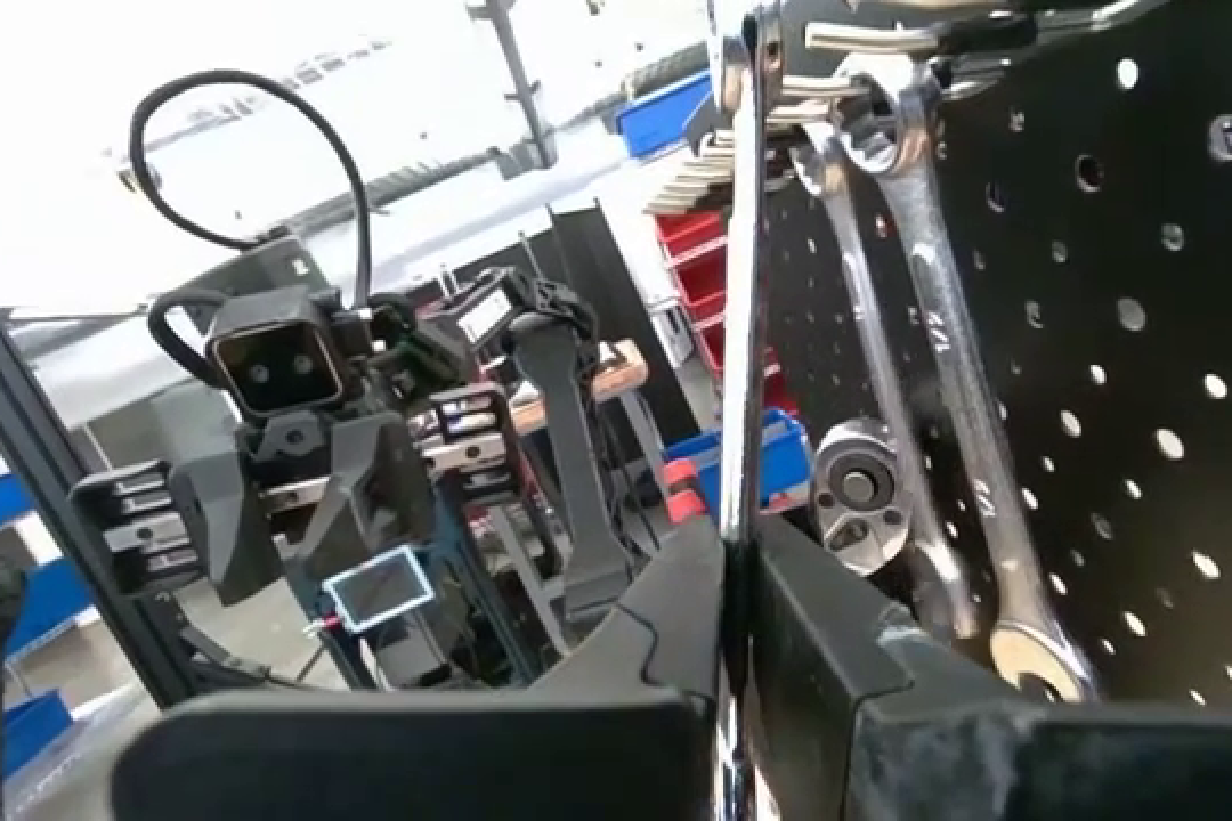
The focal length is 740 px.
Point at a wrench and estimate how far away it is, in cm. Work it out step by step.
Pixel: (1036, 653)
Edge pixels: (875, 55), (1040, 683)
Size in the image = sqrt((1040 - 875)^2 + (683 - 55)^2) = 649 px
Physical size: about 12.0 cm
Depth = focal length * physical size / size in the image = 740 * 12.0 / 649 = 13.7 cm
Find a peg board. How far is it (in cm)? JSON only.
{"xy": [1164, 169], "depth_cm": 11.2}
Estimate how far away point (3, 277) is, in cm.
349.1
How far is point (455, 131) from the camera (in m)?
3.802
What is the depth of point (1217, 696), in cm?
15.4
